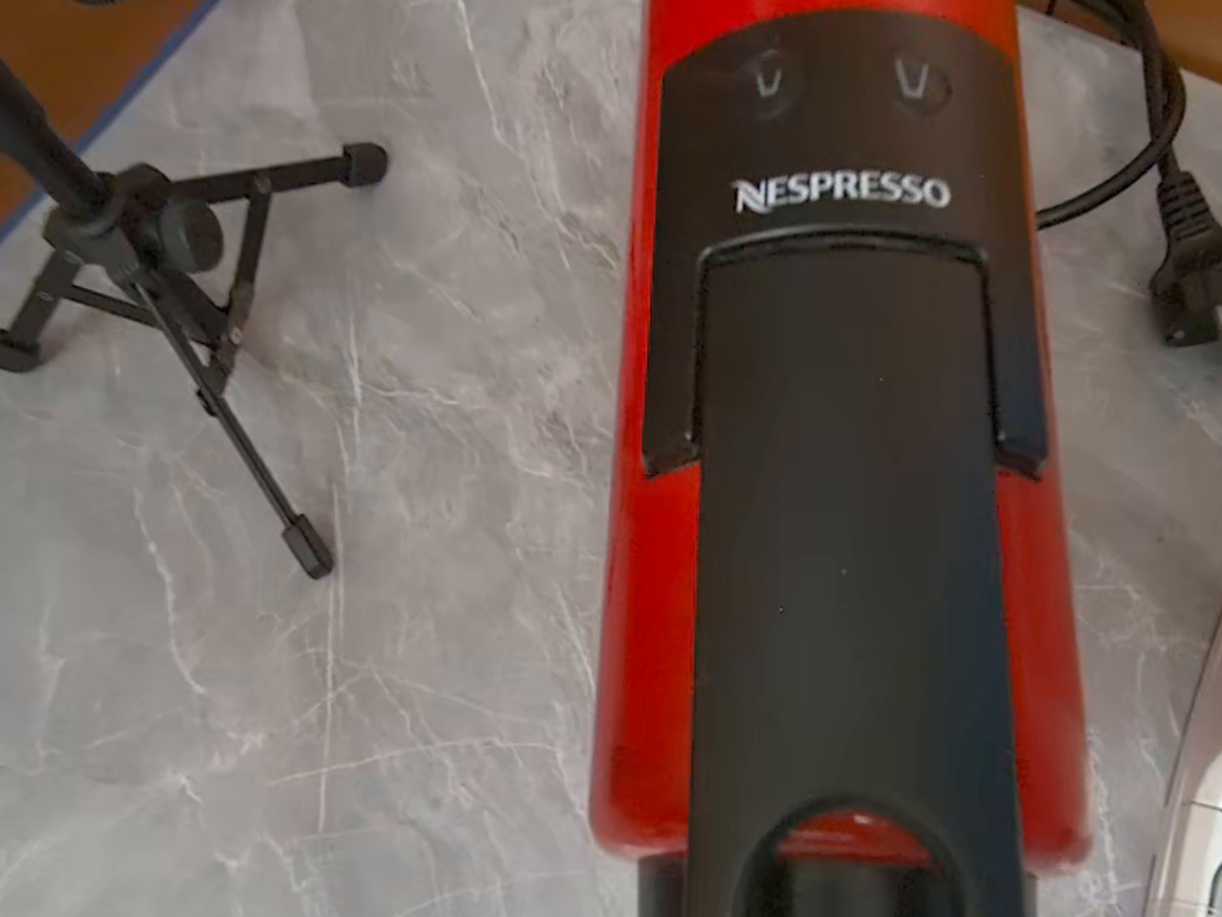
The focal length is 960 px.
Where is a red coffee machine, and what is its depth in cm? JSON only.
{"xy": [839, 680], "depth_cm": 12.3}
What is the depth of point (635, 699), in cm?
14.2
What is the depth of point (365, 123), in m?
0.430
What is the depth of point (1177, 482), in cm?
34.3
